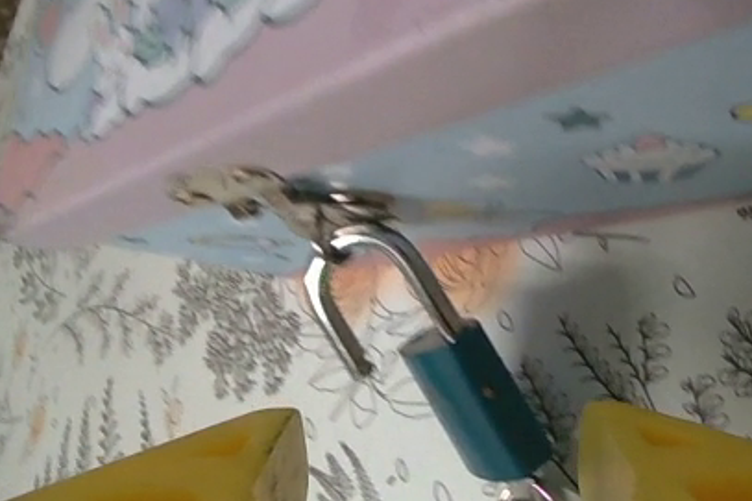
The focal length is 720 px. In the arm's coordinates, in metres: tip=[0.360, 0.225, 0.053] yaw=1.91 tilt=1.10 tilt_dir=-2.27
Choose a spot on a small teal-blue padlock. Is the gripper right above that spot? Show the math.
Small teal-blue padlock: pixel (479, 405)
Going straight down, the gripper lands at: (562, 446)
Gap right in the picture: about -0.009 m
Gap up in the picture: about 0.006 m
Picture right, in the arm's axes = (cos(yaw), sin(yaw)) = (cos(1.91), sin(1.91)) = (-0.333, 0.943)
Picture up, in the arm's axes = (-sin(yaw), cos(yaw)) = (-0.943, -0.333)
Move = gap right * picture right + gap up * picture up = -0.009 * (-0.333, 0.943) + 0.006 * (-0.943, -0.333) = (-0.003, -0.010) m
Goal = tip + move = (0.360, 0.225) + (-0.003, -0.010) = (0.357, 0.215) m
Length of the move = sqrt((-0.003)^2 + (-0.010)^2) = 0.010 m
Lined up (within 0.02 m)? 0.010 < 0.02, so yes
